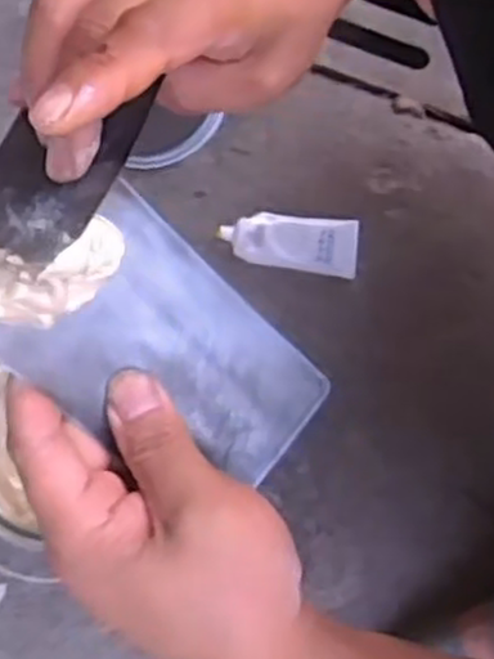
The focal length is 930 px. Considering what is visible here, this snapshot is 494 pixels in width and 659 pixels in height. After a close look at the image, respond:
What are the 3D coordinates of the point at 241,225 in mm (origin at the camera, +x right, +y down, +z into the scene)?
(-5, -94, 842)

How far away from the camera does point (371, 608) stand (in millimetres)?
823

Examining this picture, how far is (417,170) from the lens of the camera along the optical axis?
0.860 m

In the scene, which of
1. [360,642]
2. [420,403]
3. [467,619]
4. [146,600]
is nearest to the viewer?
[146,600]

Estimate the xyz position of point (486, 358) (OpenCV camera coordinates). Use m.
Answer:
(0.221, 0.026, 0.853)

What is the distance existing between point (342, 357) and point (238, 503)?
55.6 cm

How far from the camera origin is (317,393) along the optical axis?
1.236 ft

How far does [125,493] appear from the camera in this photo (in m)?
0.322

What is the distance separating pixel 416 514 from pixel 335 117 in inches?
14.76

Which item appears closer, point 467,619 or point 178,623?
point 178,623

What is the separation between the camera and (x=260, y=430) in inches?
14.44

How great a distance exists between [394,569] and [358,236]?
298 mm

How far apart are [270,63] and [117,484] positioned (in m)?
0.159

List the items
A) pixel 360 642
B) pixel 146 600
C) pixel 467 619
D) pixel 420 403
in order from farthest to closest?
pixel 420 403, pixel 467 619, pixel 360 642, pixel 146 600

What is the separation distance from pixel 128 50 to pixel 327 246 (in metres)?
0.581

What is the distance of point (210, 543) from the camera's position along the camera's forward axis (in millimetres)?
306

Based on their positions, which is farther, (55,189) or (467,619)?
(467,619)

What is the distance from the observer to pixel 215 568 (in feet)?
1.001

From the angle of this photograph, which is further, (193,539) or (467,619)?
(467,619)

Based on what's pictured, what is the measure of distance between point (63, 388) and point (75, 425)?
0.050ft

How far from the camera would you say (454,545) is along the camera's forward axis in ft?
2.762

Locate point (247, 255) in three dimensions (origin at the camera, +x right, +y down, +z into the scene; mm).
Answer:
(1, -68, 844)

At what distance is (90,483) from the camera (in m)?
0.318
